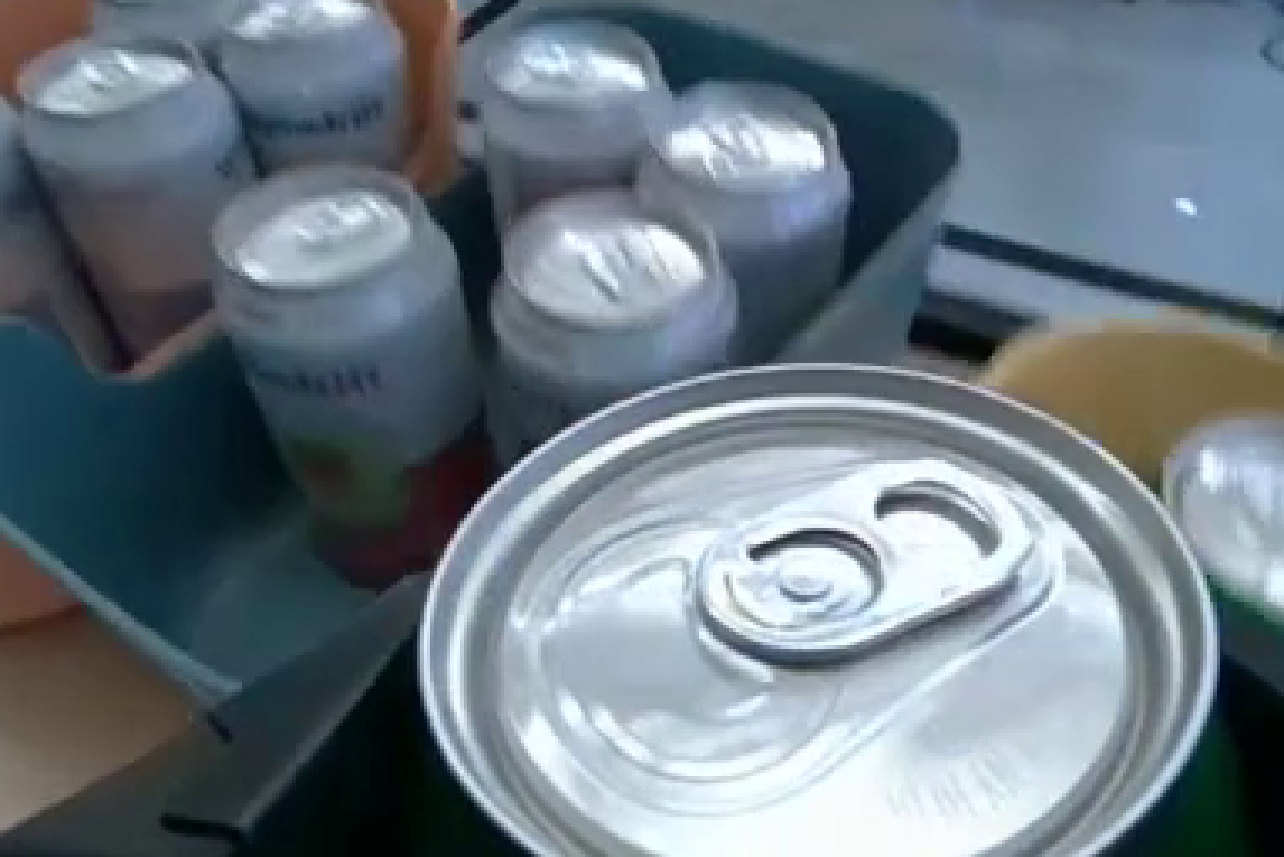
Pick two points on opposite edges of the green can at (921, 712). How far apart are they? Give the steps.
True size ≈ 5.6 cm
Edges: (425, 712), (1221, 712)
Apparent size = 1221 - 425 = 796 px
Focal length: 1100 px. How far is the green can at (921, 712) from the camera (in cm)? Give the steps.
Distance from the camera = focal length * true size / apparent size = 1100 * 5.6 / 796 = 7.7 cm
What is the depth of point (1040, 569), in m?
0.09
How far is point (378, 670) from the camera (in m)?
0.08
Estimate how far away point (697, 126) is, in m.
0.34
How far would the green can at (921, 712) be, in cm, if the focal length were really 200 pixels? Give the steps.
Distance from the camera = focal length * true size / apparent size = 200 * 5.6 / 796 = 1.4 cm
